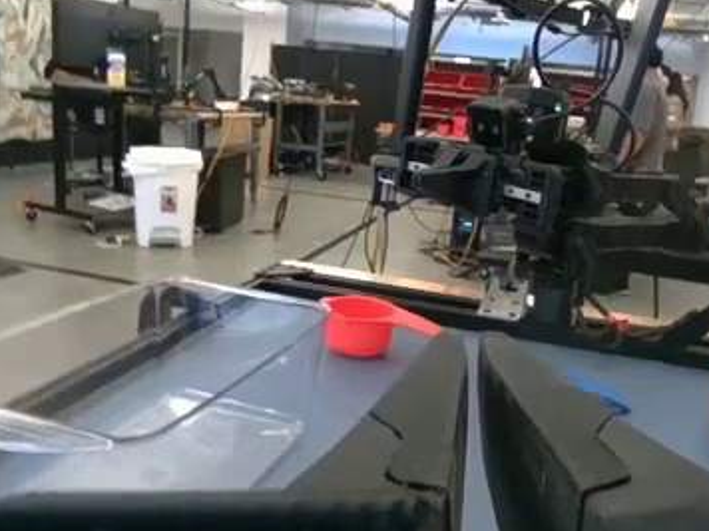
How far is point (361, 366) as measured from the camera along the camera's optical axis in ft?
2.209

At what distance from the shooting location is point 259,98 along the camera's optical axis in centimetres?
574.6

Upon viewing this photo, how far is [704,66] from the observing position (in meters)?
4.458

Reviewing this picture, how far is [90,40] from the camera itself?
4797 millimetres

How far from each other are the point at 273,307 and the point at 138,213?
4.113 metres

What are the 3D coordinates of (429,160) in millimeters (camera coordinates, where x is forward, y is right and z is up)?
(698, 82, 115)

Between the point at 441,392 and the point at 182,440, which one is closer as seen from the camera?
the point at 441,392

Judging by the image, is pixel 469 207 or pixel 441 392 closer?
pixel 441 392

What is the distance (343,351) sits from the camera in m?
0.689

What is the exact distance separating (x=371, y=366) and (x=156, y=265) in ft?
11.957

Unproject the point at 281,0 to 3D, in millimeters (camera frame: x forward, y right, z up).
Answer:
(5549, -616, 2276)

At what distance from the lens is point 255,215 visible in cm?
542.7

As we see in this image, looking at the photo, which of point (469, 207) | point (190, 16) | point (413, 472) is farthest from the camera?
point (190, 16)

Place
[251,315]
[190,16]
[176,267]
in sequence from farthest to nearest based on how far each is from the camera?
1. [190,16]
2. [176,267]
3. [251,315]

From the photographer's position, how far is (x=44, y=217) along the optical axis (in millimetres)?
4924

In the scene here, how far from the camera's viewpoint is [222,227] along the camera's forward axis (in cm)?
505.9

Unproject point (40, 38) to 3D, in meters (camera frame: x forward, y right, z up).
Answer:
(6.043, -2.828, 2.063)

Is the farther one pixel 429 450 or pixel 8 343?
pixel 8 343

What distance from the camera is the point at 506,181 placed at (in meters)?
0.638

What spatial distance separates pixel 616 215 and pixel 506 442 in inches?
30.22

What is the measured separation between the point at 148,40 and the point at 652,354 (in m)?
4.934

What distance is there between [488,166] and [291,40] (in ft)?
17.997

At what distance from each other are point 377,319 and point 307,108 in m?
5.430
